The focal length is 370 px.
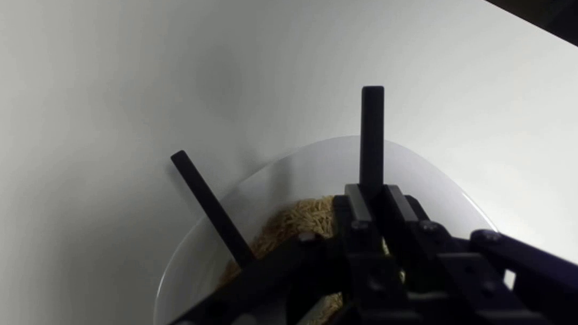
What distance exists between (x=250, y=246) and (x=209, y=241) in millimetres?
28

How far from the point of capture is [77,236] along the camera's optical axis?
0.263 meters

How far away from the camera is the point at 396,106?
0.287 metres

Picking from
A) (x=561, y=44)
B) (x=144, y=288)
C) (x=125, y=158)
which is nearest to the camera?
(x=144, y=288)

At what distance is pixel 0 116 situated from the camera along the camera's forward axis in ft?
0.948

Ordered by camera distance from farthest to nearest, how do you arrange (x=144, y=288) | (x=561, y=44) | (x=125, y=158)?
1. (x=561, y=44)
2. (x=125, y=158)
3. (x=144, y=288)

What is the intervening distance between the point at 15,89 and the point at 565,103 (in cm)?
43.3

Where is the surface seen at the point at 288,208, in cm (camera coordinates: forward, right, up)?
(24.5, 0.0, -3.1)

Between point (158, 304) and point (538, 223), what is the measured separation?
264 mm

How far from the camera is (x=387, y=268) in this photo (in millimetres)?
94

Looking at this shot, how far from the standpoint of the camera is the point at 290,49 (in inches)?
11.91

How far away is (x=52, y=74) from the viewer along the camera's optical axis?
298 mm

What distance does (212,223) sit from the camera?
220 mm

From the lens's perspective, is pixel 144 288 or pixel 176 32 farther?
pixel 176 32

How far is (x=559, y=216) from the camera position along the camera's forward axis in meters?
0.261

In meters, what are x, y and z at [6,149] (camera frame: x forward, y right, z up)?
(0.282, -0.210, 0.009)

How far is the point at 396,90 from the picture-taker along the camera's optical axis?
29.1 cm

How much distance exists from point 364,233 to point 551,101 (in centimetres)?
25.9

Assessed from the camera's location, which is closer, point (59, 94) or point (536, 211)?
point (536, 211)

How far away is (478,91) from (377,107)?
16.9 centimetres

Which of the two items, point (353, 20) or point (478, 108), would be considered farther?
point (353, 20)

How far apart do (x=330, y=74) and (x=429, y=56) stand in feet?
0.275

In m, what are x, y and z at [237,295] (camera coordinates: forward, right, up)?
(0.095, -0.013, -0.034)
